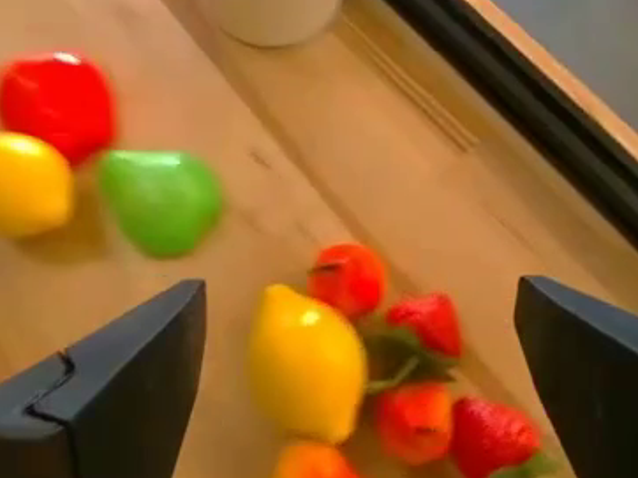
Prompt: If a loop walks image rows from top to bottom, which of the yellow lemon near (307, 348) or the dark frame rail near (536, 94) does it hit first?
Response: the dark frame rail

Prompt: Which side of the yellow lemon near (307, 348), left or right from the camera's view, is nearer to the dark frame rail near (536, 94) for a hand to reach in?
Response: right

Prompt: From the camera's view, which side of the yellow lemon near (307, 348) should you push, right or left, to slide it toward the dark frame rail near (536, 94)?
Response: left

